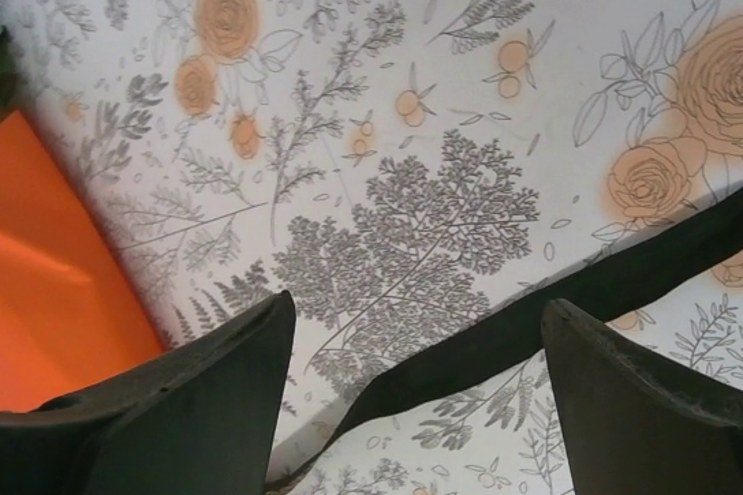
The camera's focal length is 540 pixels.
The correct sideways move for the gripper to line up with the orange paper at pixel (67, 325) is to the left.
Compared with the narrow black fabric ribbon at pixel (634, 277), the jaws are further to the left in the image.
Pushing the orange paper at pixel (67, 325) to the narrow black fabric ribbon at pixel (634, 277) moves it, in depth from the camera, closer
